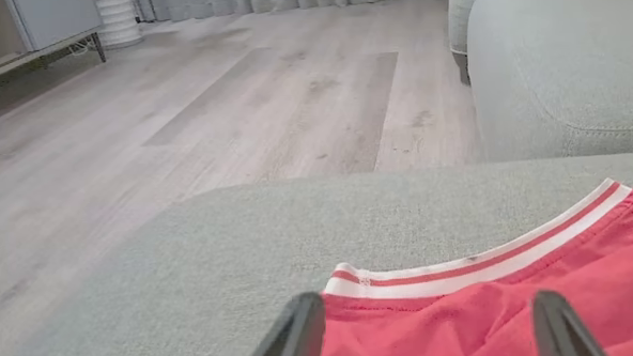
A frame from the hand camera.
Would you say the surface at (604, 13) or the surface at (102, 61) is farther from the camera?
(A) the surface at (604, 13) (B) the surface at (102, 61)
(B) the surface at (102, 61)
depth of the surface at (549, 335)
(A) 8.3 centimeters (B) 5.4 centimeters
(A) 8.3 centimeters
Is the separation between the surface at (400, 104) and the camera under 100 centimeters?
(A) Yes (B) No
(B) No
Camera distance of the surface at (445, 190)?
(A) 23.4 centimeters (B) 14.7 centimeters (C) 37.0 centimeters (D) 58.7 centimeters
(C) 37.0 centimeters
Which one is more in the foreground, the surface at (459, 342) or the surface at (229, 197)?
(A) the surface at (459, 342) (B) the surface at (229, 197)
(A) the surface at (459, 342)
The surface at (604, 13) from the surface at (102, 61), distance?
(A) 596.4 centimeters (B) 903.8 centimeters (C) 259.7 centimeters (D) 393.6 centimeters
(C) 259.7 centimeters
